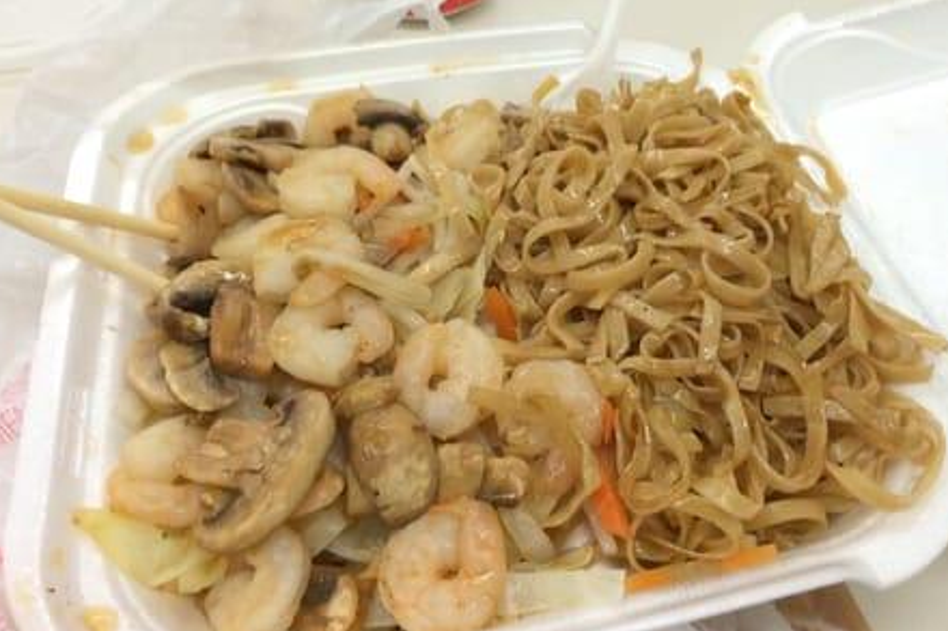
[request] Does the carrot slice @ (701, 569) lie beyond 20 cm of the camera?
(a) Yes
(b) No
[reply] (a) Yes
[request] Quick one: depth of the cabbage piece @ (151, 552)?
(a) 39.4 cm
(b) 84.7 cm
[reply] (a) 39.4 cm
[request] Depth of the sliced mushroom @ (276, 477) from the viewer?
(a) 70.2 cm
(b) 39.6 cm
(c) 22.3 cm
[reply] (b) 39.6 cm
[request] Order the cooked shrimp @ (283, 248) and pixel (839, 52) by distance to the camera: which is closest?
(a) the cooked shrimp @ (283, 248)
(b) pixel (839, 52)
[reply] (a) the cooked shrimp @ (283, 248)
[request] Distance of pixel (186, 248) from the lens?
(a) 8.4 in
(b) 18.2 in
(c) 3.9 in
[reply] (b) 18.2 in
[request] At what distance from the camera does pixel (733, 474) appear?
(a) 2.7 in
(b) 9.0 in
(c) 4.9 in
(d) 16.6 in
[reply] (d) 16.6 in
